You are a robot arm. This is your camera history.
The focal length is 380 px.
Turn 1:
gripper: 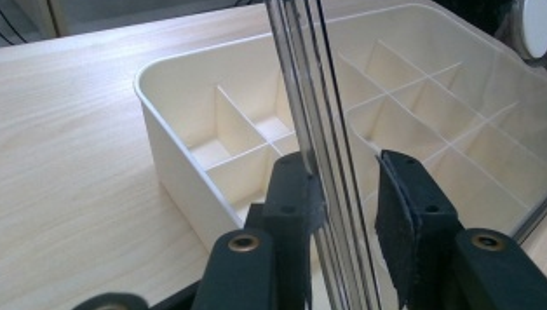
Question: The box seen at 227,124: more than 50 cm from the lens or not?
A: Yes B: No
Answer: B: No

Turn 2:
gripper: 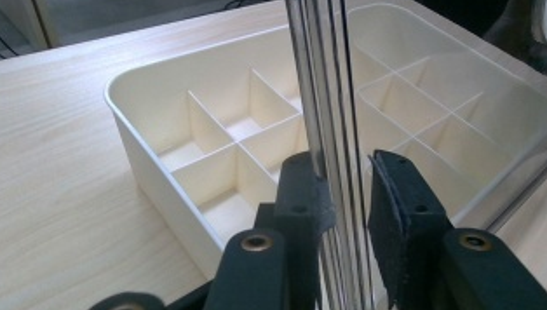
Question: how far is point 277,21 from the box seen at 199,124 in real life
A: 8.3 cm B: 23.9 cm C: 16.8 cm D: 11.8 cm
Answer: B: 23.9 cm

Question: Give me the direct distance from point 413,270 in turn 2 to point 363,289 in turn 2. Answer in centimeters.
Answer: 2.5 cm

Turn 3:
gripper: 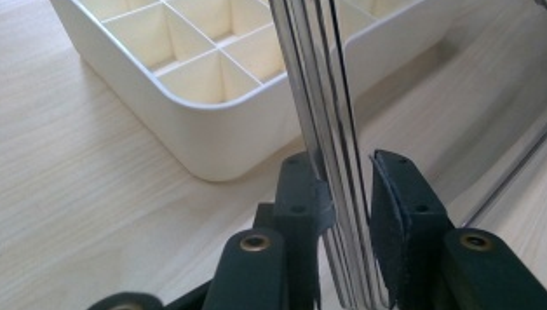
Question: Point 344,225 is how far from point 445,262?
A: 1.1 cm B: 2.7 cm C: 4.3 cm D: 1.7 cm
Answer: B: 2.7 cm

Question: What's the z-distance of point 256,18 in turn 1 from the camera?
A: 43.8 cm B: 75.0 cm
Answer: A: 43.8 cm

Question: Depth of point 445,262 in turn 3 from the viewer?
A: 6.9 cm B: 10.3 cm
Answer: A: 6.9 cm

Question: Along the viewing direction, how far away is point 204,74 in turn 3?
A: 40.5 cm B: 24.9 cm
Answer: B: 24.9 cm

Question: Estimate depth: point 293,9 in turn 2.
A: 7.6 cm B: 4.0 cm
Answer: A: 7.6 cm

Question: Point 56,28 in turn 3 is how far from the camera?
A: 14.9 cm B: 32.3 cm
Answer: B: 32.3 cm

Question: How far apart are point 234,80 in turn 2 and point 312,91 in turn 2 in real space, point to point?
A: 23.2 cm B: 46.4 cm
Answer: A: 23.2 cm

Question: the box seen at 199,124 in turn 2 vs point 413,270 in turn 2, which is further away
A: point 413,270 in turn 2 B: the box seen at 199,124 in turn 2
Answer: B: the box seen at 199,124 in turn 2

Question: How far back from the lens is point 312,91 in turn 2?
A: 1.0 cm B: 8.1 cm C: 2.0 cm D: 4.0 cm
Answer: B: 8.1 cm

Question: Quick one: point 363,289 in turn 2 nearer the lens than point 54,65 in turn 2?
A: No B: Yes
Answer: B: Yes

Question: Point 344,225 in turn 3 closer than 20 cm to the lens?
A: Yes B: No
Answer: A: Yes

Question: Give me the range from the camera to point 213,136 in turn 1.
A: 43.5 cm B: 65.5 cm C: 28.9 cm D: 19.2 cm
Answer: C: 28.9 cm

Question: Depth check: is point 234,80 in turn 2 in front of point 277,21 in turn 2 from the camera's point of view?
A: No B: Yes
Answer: B: Yes

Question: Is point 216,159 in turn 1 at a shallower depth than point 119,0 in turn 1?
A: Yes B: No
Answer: A: Yes

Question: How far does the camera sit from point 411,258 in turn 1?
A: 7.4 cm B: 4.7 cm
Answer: A: 7.4 cm

